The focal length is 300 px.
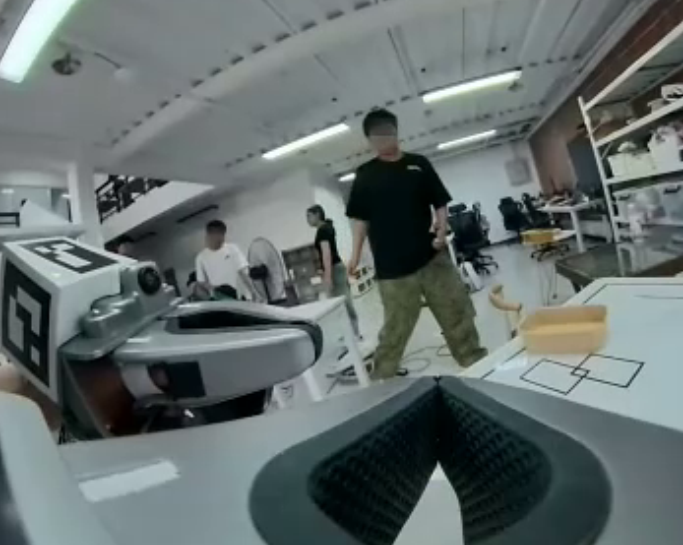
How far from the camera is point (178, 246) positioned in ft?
21.080

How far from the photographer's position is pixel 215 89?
258.4 cm

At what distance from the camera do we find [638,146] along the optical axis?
1.700 m

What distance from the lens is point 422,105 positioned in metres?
4.143

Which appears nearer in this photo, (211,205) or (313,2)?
(313,2)

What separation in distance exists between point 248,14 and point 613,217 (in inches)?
158.24

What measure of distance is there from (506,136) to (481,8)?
3.688m

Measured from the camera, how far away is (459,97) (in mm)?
3931

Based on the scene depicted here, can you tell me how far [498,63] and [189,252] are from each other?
663.1 cm

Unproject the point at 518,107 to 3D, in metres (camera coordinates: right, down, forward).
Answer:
(3.315, -3.270, 4.532)

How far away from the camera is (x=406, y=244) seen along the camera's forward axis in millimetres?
1650

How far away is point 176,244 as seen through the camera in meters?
6.429

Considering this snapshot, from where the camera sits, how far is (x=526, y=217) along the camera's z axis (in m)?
4.892

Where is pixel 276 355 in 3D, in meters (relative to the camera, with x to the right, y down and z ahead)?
(-0.033, 0.041, 0.156)

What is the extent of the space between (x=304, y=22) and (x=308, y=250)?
172.21 inches

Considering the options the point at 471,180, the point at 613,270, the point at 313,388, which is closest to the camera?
the point at 613,270

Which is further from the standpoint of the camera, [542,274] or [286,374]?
[542,274]

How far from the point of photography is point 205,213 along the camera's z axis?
6290 millimetres

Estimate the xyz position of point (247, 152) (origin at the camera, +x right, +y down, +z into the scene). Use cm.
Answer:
(-161.3, -188.2, 477.0)

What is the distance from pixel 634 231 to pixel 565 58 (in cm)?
360.1

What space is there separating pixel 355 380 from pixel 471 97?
4.448 m

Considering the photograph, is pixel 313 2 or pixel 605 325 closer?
pixel 605 325

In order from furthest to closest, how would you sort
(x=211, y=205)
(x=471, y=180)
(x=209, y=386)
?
(x=211, y=205), (x=471, y=180), (x=209, y=386)
